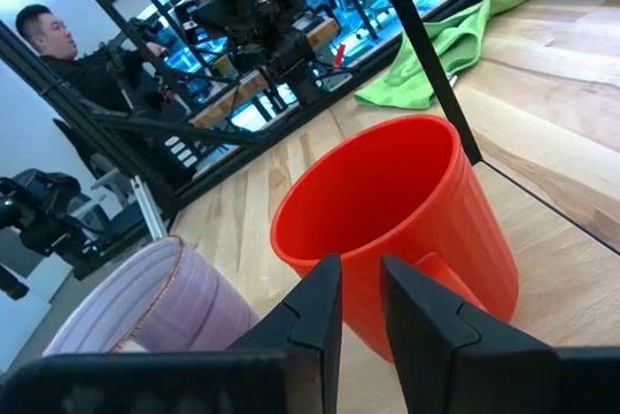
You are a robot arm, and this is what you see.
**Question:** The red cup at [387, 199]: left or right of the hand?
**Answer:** Right, judging by the image.

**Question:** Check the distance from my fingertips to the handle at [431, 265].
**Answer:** roughly 0.026 m

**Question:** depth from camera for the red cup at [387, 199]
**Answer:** Looks like 0.197 m.

